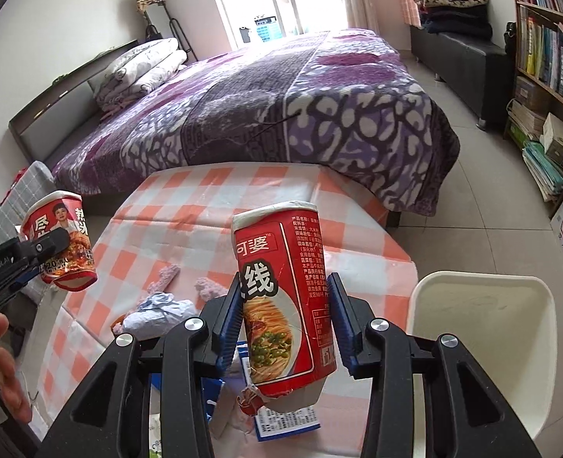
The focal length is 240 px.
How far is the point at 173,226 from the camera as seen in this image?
0.372 metres

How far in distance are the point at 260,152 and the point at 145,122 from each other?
1.520 feet

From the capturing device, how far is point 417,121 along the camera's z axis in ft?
1.092

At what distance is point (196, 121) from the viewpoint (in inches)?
18.90

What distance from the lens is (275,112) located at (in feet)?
1.361

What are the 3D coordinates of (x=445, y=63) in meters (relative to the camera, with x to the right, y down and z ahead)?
(0.950, -0.955, 0.895)

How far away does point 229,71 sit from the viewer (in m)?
0.772

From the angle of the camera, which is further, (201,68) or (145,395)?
(201,68)

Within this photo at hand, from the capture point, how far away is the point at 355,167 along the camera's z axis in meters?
0.408

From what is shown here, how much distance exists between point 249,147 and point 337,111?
0.607 ft

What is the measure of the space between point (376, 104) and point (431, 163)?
0.147 m

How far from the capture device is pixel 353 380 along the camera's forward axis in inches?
7.35

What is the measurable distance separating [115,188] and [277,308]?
872mm

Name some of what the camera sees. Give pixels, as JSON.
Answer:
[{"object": "white bin", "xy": [483, 340]}]

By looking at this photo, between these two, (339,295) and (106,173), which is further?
(106,173)

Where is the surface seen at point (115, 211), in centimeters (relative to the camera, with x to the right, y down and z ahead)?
(-80.0, -7.5, 94.7)

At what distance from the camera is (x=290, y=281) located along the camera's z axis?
10.3 cm

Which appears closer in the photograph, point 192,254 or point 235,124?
point 192,254
